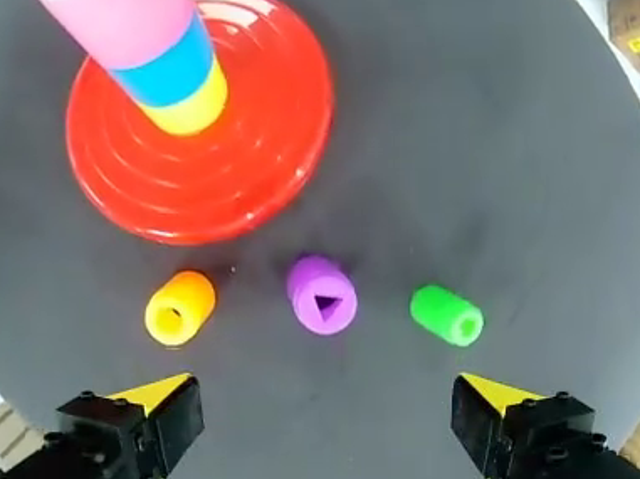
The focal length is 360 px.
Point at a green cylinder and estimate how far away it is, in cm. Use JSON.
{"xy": [449, 316], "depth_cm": 19.3}
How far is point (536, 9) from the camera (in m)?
0.235
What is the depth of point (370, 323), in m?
0.235
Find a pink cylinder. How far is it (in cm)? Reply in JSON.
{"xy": [123, 19], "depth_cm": 6.5}
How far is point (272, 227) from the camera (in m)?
0.215
